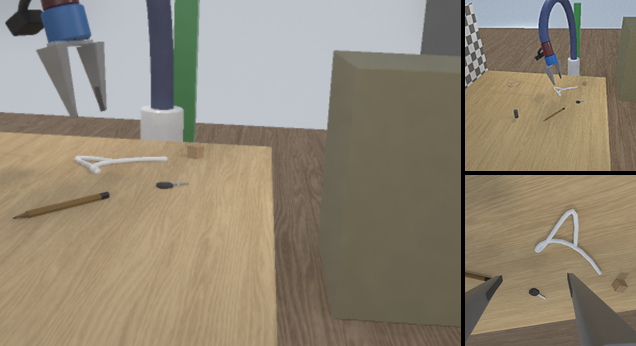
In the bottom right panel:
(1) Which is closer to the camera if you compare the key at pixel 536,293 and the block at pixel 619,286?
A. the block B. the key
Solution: A
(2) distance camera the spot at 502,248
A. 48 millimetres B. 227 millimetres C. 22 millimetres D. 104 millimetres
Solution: B
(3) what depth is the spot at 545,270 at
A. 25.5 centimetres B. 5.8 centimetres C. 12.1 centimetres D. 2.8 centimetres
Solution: A
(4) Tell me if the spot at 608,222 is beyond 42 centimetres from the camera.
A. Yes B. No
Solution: B
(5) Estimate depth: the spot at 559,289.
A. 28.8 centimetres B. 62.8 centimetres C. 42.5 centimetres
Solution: A
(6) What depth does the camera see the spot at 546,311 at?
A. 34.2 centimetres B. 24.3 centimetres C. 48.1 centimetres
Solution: A
